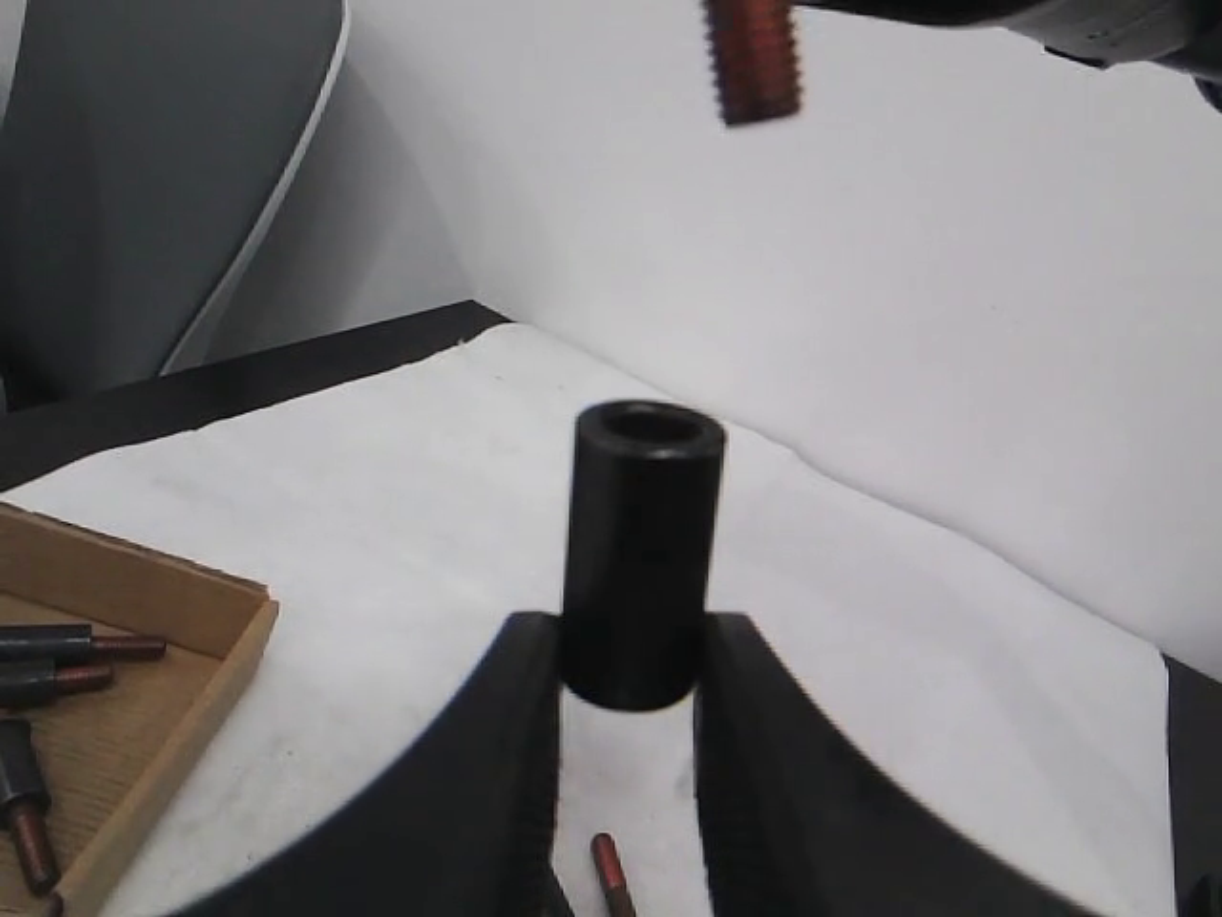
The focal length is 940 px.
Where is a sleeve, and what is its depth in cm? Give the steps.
Pixel: (644, 551)
Edge pixels: (623, 711), (653, 402)
Size in the image = √((653 − 623)² + (711 − 402)²) = 310 px
Real size ≈ 3.8 cm
Depth = focal length × real size / size in the image = 940 × 3.8 / 310 = 11.5 cm
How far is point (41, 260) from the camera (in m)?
0.885
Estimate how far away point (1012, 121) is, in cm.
62.6
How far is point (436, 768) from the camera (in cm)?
8.0
